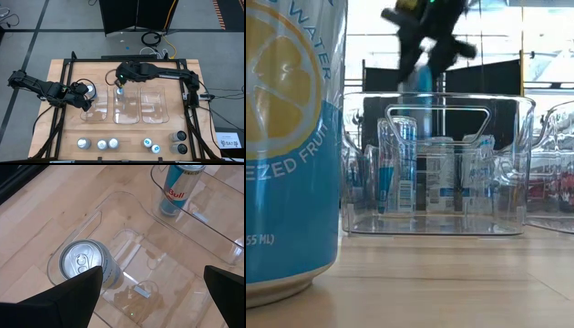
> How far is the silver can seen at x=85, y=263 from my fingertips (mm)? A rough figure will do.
104
